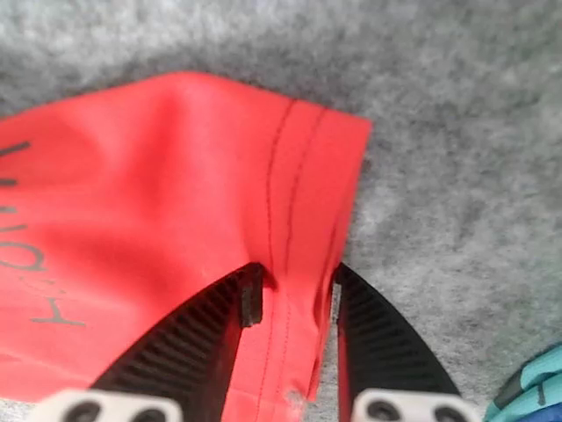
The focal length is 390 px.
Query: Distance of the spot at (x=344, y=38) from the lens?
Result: The spot at (x=344, y=38) sits about 82 mm away.
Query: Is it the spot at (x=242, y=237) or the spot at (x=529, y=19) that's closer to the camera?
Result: That would be the spot at (x=529, y=19).
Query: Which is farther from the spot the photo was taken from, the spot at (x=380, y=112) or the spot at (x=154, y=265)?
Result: The spot at (x=154, y=265) is further.
